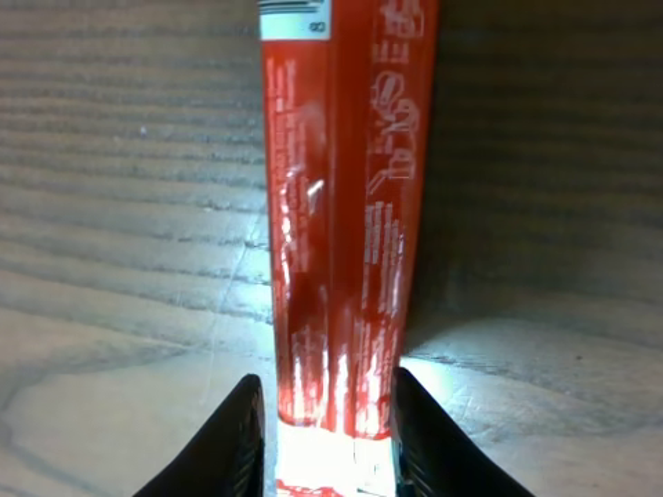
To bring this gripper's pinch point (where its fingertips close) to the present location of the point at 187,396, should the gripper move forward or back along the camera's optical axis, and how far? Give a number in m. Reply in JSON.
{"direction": "forward", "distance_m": 0.030}

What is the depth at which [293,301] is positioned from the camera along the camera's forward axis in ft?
0.283

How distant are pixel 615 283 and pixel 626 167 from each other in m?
0.023

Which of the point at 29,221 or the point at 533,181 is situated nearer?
the point at 533,181

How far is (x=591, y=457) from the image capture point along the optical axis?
0.351ft

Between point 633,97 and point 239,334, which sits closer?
point 633,97

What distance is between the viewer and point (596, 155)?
0.270 ft

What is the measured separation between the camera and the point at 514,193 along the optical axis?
3.45 inches

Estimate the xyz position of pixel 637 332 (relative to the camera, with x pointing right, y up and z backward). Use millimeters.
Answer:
(63, -17, -93)

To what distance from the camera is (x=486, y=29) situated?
7.8cm

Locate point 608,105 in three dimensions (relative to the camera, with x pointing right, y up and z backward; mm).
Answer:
(48, 25, -79)

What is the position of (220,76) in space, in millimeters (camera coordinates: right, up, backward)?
(-22, 35, -89)

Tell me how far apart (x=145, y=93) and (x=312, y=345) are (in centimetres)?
6.4

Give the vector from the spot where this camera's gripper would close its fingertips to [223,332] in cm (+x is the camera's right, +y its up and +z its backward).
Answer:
(-2.4, 1.3, -1.9)

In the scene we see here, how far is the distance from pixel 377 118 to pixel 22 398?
0.143m

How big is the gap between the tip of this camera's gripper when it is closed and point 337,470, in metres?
0.016

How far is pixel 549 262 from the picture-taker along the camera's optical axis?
0.300 ft

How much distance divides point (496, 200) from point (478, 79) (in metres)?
0.023

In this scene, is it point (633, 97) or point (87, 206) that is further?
point (87, 206)

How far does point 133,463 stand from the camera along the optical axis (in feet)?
0.463

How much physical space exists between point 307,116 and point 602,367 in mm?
82

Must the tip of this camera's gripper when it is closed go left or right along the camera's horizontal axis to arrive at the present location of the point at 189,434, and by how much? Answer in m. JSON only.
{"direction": "left", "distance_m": 0.038}

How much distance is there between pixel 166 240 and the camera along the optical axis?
0.350ft

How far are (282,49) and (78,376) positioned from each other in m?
0.114

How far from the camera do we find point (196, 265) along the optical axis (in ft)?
0.353
